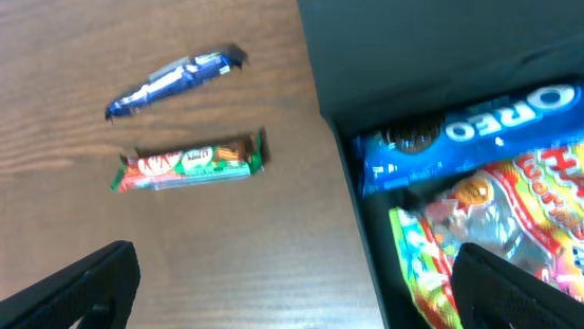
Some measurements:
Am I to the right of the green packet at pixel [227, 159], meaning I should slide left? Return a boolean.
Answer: true
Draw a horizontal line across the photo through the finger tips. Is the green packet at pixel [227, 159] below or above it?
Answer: above
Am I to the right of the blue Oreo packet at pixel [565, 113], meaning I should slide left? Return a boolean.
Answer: false
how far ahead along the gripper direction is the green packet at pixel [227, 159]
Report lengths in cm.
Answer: 18
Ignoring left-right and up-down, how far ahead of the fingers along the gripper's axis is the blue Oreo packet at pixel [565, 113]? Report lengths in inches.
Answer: 5
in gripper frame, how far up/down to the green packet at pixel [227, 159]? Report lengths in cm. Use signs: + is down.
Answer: 7
